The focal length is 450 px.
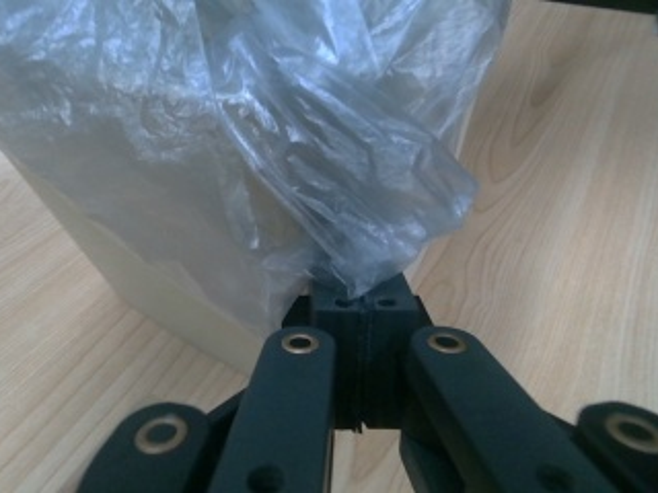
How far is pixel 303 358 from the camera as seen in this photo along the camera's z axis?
7.0 cm

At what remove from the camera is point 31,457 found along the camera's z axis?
6.70 inches

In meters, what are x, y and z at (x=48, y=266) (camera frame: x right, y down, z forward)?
(-0.154, 0.011, 0.234)

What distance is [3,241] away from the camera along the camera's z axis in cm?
24.7

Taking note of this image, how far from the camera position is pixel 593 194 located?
10.18 inches

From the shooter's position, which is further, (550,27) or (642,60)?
(550,27)

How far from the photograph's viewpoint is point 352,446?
172 mm

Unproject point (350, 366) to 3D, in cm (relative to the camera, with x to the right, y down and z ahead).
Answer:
(0.4, 2.2, 8.4)

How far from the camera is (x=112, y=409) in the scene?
0.598 feet

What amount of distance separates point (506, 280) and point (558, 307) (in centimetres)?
2.5

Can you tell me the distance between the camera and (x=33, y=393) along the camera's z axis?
188 mm

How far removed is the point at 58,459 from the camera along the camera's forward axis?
17.0 cm

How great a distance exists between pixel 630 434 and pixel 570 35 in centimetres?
41.2

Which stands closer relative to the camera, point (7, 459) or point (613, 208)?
point (7, 459)

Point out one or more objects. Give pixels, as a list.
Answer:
- bin wall (161, 286)
- bag (253, 132)

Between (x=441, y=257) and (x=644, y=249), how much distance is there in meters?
0.101

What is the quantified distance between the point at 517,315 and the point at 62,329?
21.5 cm

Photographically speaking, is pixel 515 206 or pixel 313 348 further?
pixel 515 206
